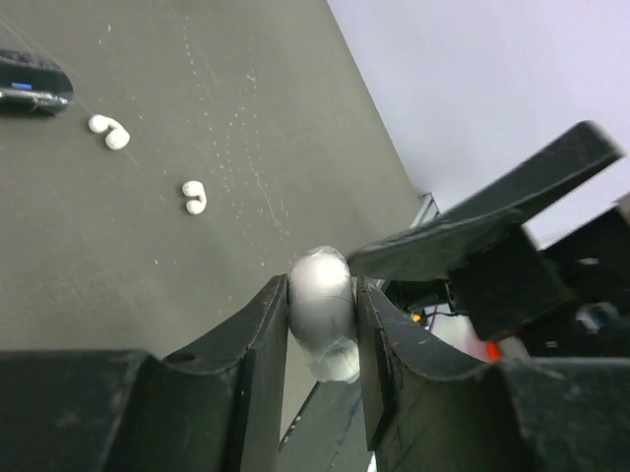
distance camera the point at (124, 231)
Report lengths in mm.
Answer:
about 280 millimetres
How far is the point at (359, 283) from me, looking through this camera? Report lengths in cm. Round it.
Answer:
about 14 centimetres
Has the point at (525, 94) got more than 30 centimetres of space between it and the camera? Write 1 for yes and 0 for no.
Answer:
1
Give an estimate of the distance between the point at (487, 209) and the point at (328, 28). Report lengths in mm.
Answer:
about 603 millimetres
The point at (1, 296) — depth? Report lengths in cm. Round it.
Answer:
about 21 centimetres
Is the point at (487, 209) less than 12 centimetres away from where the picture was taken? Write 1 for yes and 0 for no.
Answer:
0
